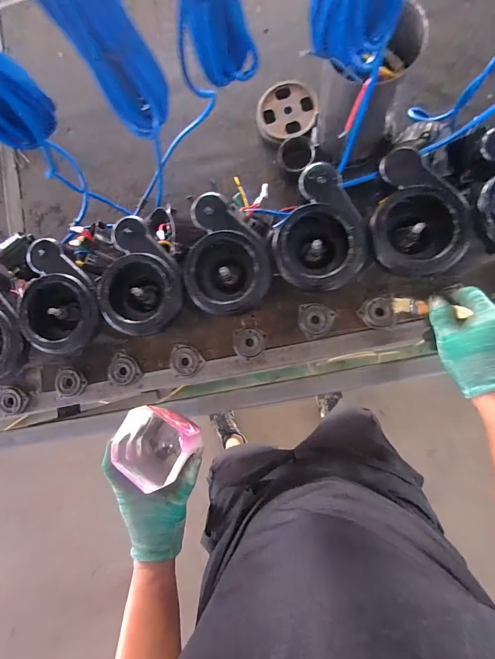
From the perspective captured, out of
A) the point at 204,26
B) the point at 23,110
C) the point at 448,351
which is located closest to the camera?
the point at 204,26

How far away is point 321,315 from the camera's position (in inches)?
21.84

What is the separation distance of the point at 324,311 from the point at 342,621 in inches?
16.73

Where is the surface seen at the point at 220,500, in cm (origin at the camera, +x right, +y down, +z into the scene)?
(-5.3, 33.6, 59.3)

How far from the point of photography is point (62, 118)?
63.9 centimetres

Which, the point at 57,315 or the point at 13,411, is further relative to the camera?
the point at 13,411

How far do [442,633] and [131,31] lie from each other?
19.66 inches

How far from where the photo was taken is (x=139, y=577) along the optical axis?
0.35 metres

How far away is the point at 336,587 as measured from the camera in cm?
23.3

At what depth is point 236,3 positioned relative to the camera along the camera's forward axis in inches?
9.98

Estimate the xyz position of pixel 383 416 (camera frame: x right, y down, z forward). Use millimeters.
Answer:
(613, 394, 1368)

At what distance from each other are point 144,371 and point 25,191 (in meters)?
0.48

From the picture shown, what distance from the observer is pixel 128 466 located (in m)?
0.37

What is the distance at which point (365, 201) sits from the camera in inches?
19.49

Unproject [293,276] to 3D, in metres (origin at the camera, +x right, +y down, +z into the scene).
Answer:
(0.061, -0.069, 0.397)

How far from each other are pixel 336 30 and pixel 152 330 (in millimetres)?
377

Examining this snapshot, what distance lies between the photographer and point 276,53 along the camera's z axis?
622 millimetres

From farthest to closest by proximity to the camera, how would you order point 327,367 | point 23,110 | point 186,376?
point 327,367 → point 186,376 → point 23,110

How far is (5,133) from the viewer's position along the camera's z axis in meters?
0.30

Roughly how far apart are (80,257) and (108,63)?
1.098 feet

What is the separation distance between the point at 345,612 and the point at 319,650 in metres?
0.03

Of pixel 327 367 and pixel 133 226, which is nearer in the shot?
pixel 133 226

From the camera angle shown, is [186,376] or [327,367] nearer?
[186,376]
